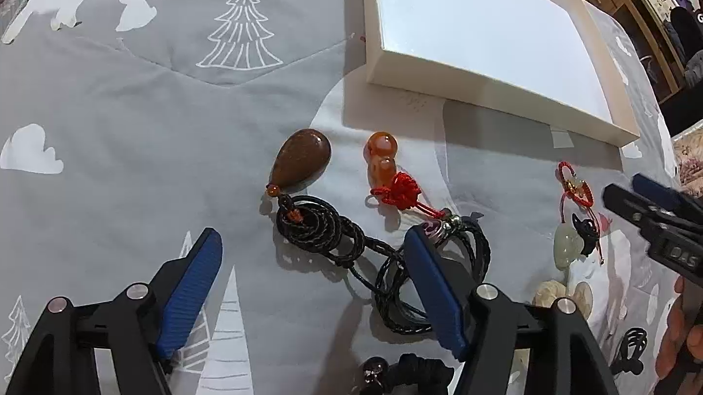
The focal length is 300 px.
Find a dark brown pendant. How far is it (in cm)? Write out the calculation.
Pixel: (305, 153)
Opposite edges: (269, 179), (326, 137)
Span in the image = sqrt((326 - 269)^2 + (179 - 137)^2) = 71 px
Actual span: about 3.7 cm
Distance = focal length * actual span / span in the image = 300 * 3.7 / 71 = 15.6 cm
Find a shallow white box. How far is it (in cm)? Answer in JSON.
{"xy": [468, 21], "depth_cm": 21.8}
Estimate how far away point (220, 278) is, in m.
0.136
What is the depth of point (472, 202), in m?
0.164
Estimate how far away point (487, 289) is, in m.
0.068
